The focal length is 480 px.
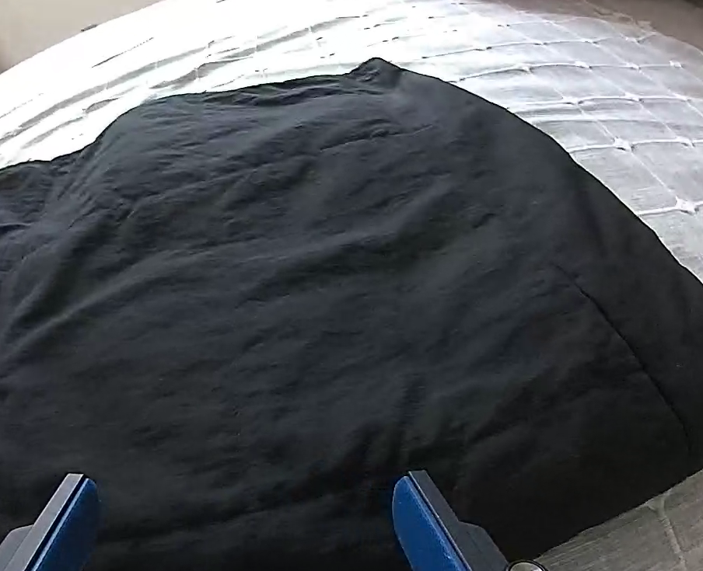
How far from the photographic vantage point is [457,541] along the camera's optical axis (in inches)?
3.23

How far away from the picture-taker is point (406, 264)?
0.20m

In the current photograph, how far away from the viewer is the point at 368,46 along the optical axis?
48.0cm

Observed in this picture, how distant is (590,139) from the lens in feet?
0.99

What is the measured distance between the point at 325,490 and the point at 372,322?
0.07 metres

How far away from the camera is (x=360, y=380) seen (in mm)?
159

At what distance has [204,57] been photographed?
1.813 ft

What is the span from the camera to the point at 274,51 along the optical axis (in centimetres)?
51.5

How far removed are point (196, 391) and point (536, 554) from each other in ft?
0.43

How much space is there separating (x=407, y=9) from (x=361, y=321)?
56.8cm

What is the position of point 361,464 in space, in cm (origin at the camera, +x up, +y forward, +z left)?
(-5.3, 13.8, -0.4)

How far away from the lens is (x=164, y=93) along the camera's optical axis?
476 mm

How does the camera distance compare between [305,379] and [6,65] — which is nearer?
[305,379]

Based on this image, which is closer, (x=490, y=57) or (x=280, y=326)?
(x=280, y=326)

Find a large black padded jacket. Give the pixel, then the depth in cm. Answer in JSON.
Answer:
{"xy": [246, 313], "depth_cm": 18.4}

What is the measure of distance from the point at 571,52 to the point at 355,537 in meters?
0.50

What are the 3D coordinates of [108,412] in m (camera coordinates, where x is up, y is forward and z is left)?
(-0.047, 0.158, 0.090)

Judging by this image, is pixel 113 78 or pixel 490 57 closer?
pixel 490 57
